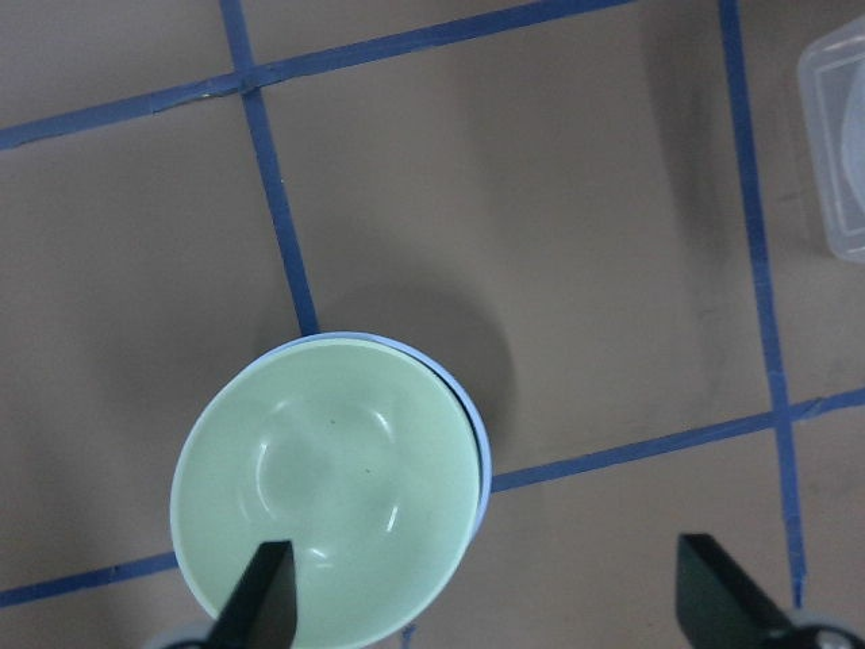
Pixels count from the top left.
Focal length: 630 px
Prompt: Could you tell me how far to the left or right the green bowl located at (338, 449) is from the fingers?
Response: 0.065 m left

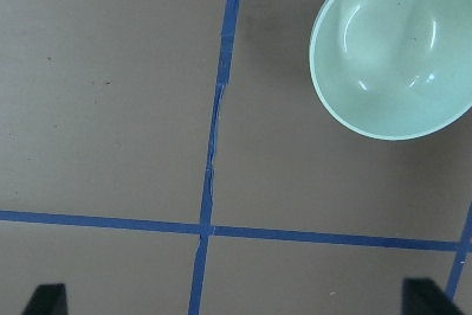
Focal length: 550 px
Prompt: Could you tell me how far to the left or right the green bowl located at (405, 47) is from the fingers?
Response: 0.157 m right

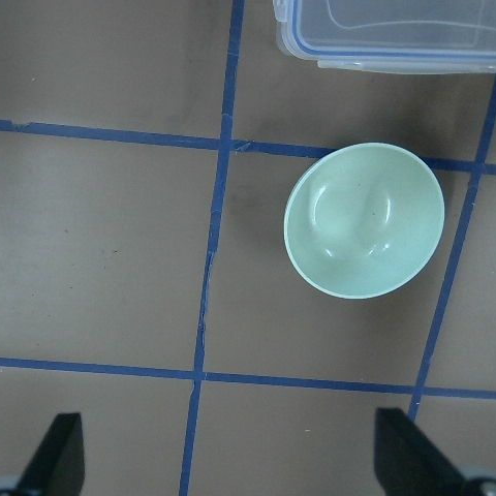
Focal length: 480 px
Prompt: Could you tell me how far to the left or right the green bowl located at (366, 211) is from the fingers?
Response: 0.153 m right

